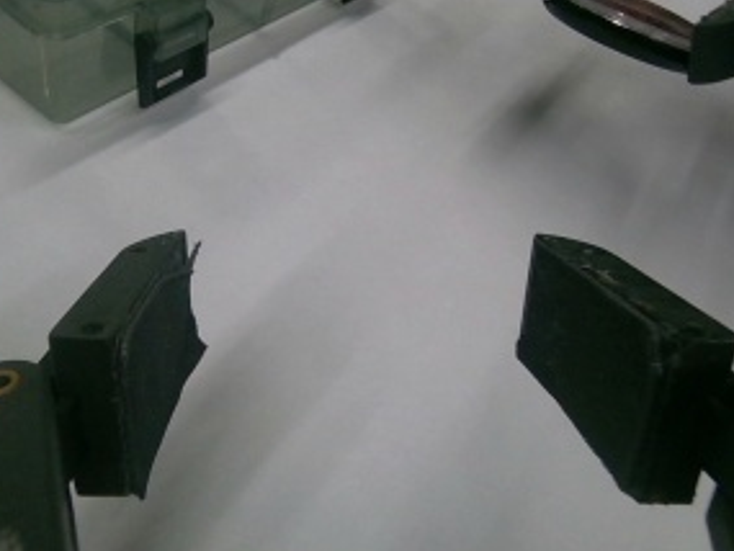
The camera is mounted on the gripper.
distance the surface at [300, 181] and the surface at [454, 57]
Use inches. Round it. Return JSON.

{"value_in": 5}

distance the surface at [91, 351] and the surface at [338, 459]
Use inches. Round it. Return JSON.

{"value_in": 3}

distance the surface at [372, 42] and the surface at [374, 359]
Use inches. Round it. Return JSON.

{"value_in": 6}

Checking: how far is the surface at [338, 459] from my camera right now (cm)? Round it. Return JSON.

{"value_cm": 14}

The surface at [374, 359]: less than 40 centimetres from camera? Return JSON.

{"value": true}

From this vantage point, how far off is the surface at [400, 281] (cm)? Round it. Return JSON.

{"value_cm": 17}

